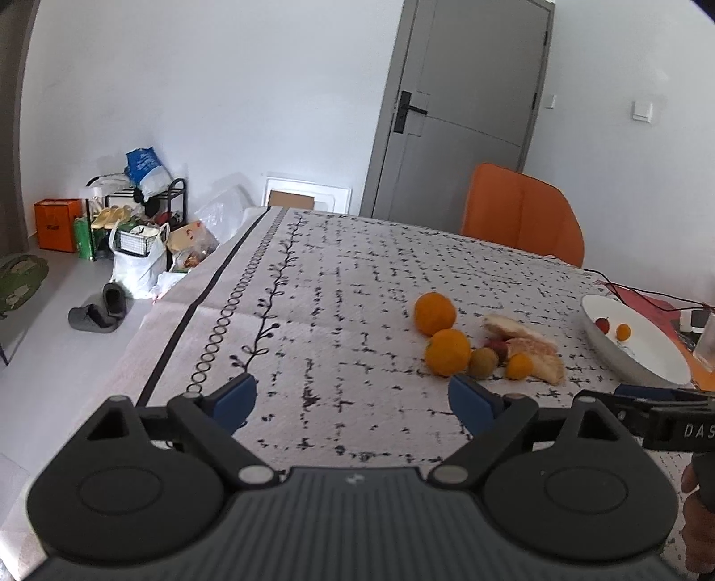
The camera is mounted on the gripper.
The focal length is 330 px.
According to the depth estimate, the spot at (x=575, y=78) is 112 centimeters from the camera.
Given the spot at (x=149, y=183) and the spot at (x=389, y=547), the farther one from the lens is the spot at (x=149, y=183).
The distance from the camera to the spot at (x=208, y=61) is 131 centimeters.
